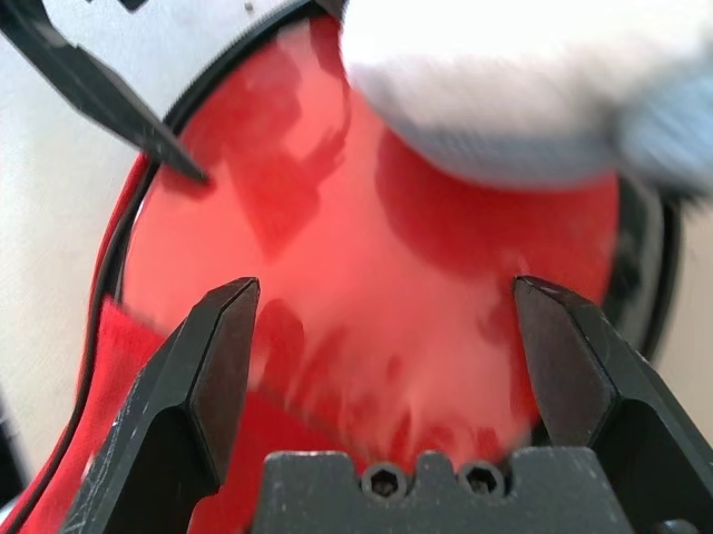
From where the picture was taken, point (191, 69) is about 7.9 inches away.
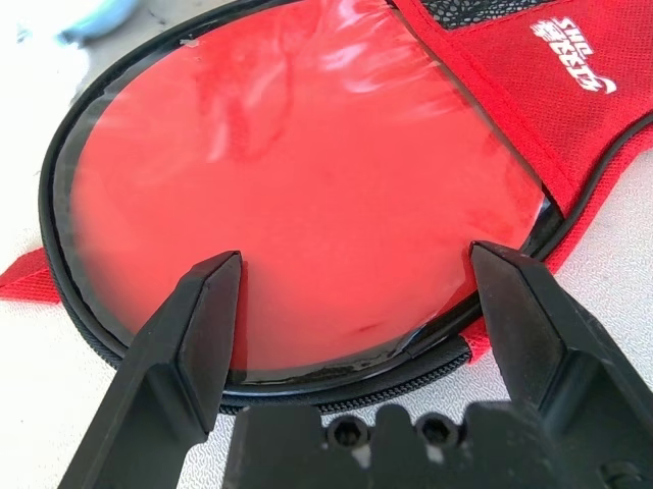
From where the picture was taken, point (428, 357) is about 4.5 inches away.
